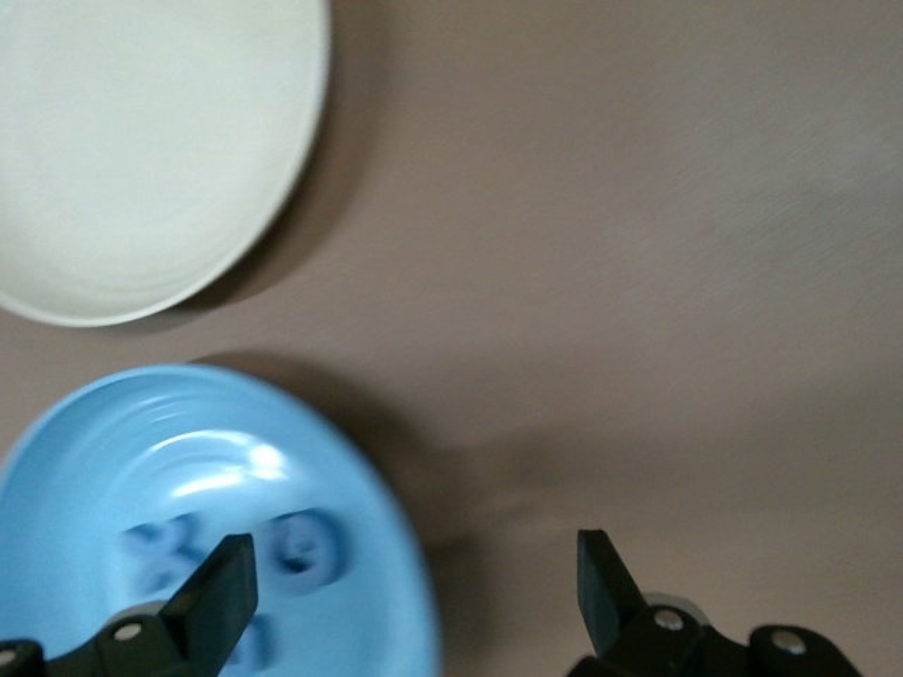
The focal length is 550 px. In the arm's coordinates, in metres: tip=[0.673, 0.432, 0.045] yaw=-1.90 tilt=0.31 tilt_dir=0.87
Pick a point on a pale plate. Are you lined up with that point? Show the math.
Pale plate: at (158, 119)
Spot straight below the gripper: (453, 501)
Error right in the image ≈ -0.126 m
Error up in the image ≈ 0.156 m
Image right, in the arm's axes = (cos(yaw), sin(yaw)) = (cos(-1.90), sin(-1.90)) = (-0.323, -0.946)
Image up, in the arm's axes = (-sin(yaw), cos(yaw)) = (0.946, -0.323)
Move = error right · image right + error up · image up = -0.126 · (-0.323, -0.946) + 0.156 · (0.946, -0.323) = (0.188, 0.069) m
Goal = tip + move = (0.673, 0.432) + (0.188, 0.069) = (0.861, 0.501) m
Distance to move = √(0.188² + 0.069²) = 0.200 m
Lined up (within 0.02 m)? 0.200 ≥ 0.02, so no
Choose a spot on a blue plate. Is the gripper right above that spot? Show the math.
Blue plate: at (158, 461)
Spot straight below the gripper: (453, 501)
Error right in the image ≈ -0.126 m
Error up in the image ≈ 0.011 m
Image right, in the arm's axes = (cos(yaw), sin(yaw)) = (cos(-1.90), sin(-1.90)) = (-0.323, -0.946)
Image up, in the arm's axes = (-sin(yaw), cos(yaw)) = (0.946, -0.323)
Move = error right · image right + error up · image up = -0.126 · (-0.323, -0.946) + 0.011 · (0.946, -0.323) = (0.051, 0.116) m
Goal = tip + move = (0.673, 0.432) + (0.051, 0.116) = (0.724, 0.548) m
Distance to move = √(0.051² + 0.116²) = 0.127 m
Lined up (within 0.02 m)? 0.127 ≥ 0.02, so no
